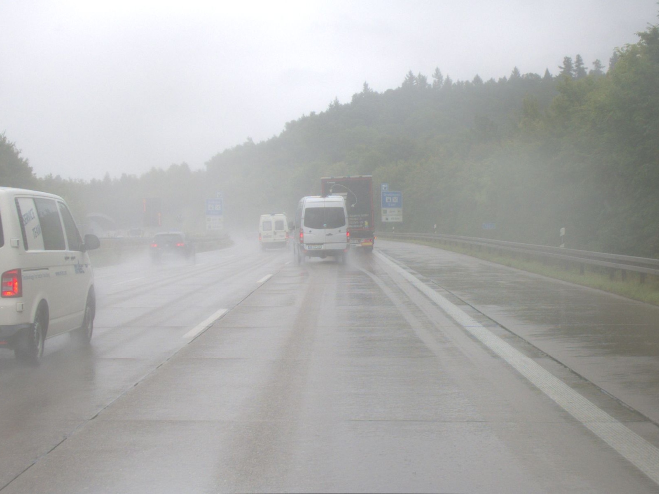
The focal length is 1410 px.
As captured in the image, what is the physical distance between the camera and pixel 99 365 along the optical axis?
13013mm

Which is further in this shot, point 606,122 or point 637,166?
point 606,122

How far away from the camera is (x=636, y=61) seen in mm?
51855

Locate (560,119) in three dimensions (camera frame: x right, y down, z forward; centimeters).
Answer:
(1108, -611, 6773)

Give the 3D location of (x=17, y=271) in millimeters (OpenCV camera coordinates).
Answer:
(-2951, 235, 13353)

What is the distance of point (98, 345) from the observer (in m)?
13.1

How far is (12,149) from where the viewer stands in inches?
515

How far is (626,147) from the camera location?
172ft

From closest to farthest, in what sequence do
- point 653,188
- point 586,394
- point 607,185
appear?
point 586,394 → point 653,188 → point 607,185

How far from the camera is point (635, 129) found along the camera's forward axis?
49.6m

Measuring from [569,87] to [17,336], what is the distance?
5538 centimetres

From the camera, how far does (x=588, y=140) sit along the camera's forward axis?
5869 cm

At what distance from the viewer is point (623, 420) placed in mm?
10844

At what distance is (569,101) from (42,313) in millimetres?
56800

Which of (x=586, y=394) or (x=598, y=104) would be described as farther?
(x=598, y=104)

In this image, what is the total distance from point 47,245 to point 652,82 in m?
35.0

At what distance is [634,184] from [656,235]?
4.95 meters

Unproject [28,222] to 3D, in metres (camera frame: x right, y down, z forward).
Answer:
(-3.02, -0.24, 14.16)

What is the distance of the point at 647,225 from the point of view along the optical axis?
48.5m

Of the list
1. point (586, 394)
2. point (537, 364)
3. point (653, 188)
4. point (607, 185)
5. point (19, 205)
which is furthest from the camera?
point (607, 185)

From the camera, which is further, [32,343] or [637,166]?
[637,166]

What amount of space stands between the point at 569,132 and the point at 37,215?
182 feet

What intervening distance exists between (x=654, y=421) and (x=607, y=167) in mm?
46814
